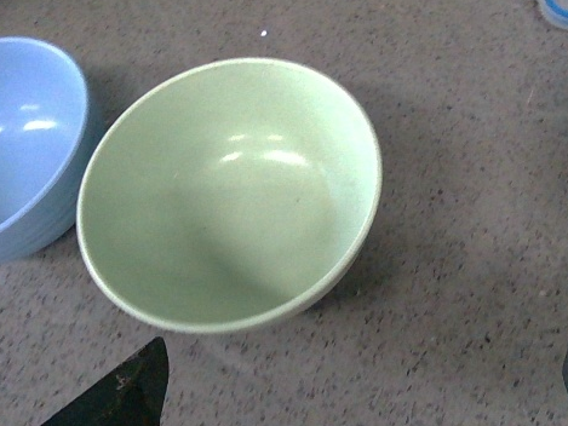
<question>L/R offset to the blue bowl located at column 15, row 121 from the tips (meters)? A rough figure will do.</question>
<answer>0.19 m to the left.</answer>
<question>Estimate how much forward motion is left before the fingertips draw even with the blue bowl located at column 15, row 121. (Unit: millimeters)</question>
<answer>217 mm.</answer>
